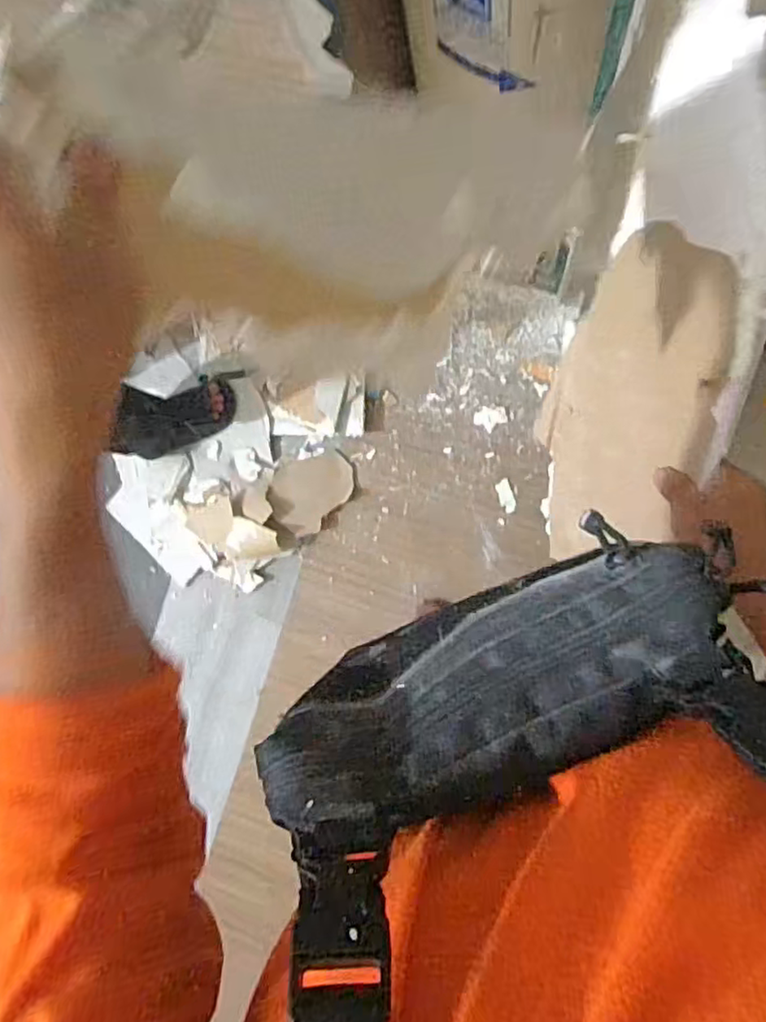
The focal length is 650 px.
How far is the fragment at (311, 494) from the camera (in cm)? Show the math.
Opposite edges: (310, 455), (310, 537)
True span: about 19.3 cm
Span in pixels = 537 - 455 = 82 px
Distance = focal length * true span / span in pixels = 650 * 19.3 / 82 = 153.0 cm
